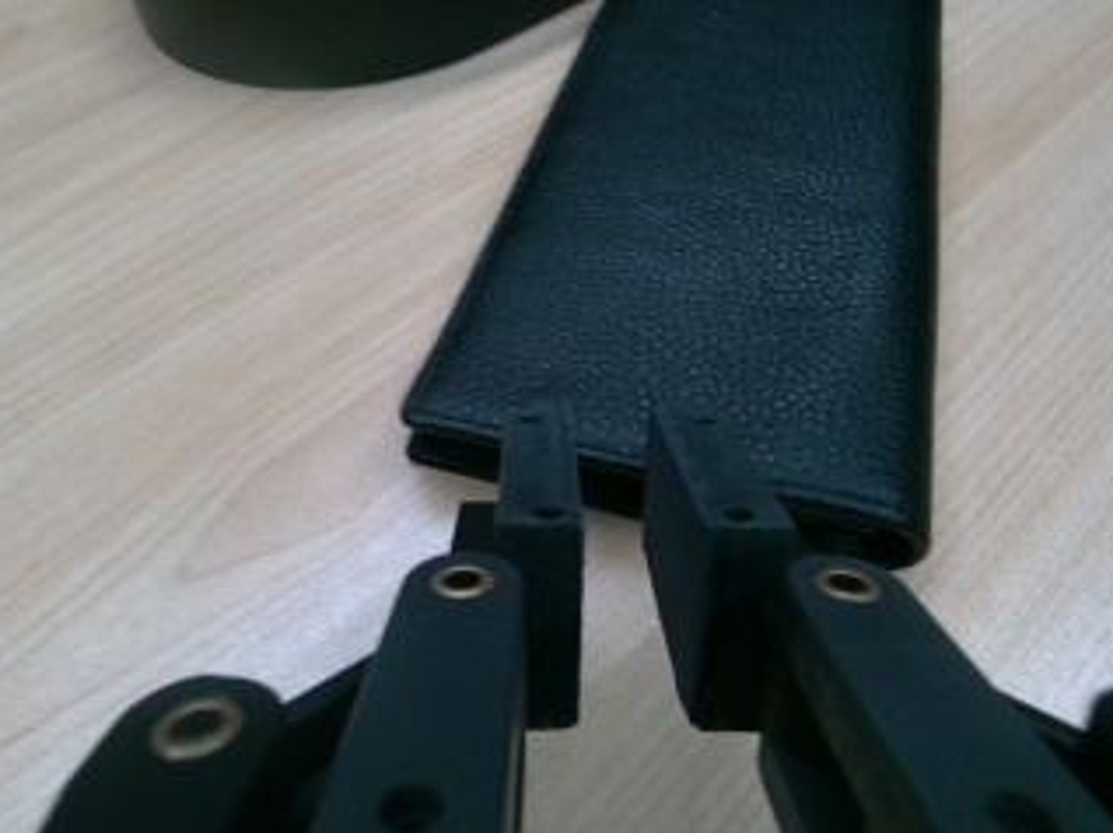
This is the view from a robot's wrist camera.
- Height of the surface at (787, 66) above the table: 18 millimetres
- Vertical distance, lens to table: 128 millimetres
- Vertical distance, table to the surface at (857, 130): 17 millimetres
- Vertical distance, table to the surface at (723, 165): 16 millimetres
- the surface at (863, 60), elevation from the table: 18 millimetres
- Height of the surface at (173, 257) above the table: 0 millimetres
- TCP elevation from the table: 30 millimetres
